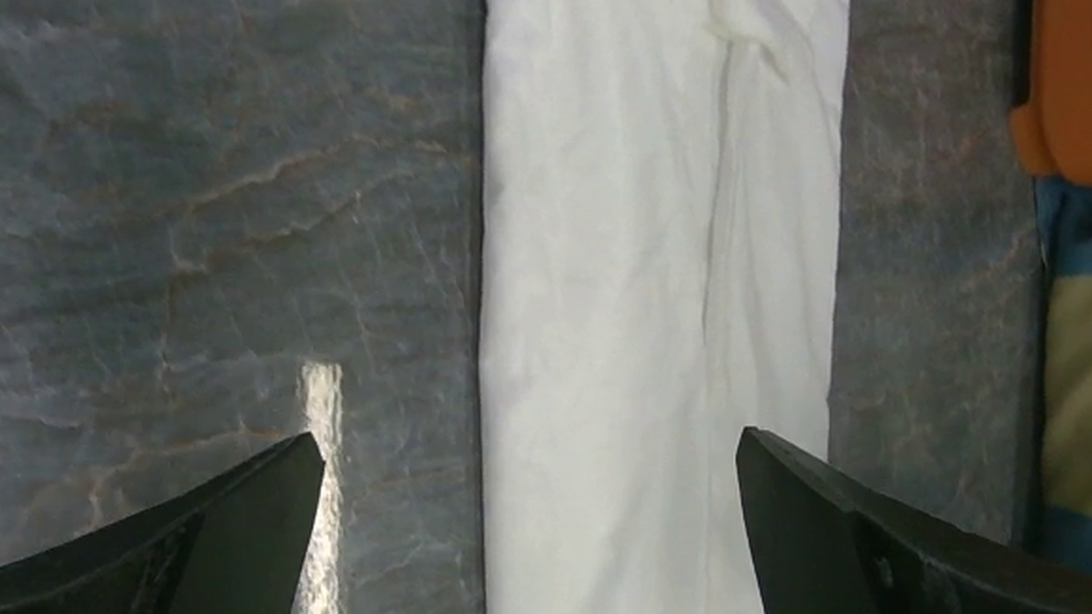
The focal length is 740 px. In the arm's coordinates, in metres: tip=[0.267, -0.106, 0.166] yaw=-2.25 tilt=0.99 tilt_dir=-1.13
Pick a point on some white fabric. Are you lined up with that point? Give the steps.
White fabric: pixel (667, 36)
Where the gripper would land if lowered straight down: (301, 395)
Offset right in the picture: about 0.174 m
Offset up in the picture: about 0.169 m
Picture right, in the arm's axes = (cos(yaw), sin(yaw)) = (cos(-2.25), sin(-2.25)) = (-0.628, -0.778)
Picture up, in the arm's axes = (-sin(yaw), cos(yaw)) = (0.778, -0.628)
Move = offset right * picture right + offset up * picture up = 0.174 * (-0.628, -0.778) + 0.169 * (0.778, -0.628) = (0.022, -0.242) m
New position = tip + move = (0.267, -0.106) + (0.022, -0.242) = (0.289, -0.348) m
Distance to move = sqrt(0.022^2 + (-0.242)^2) = 0.243 m
Lined up (within 0.02 m)? 0.243 >= 0.02, so no
